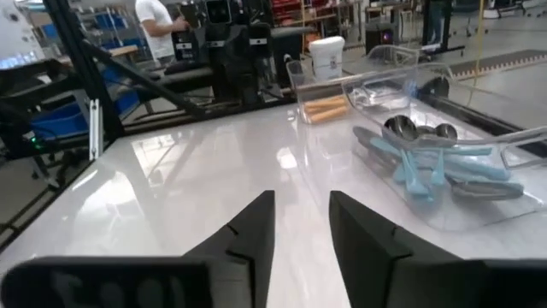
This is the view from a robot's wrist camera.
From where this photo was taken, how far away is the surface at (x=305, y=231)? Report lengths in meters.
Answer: approx. 0.301 meters
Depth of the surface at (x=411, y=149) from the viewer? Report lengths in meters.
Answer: approx. 0.379 meters
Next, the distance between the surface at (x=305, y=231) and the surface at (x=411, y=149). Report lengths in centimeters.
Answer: approx. 19.5 centimeters
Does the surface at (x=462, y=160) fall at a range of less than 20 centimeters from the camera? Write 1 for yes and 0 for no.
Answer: 0
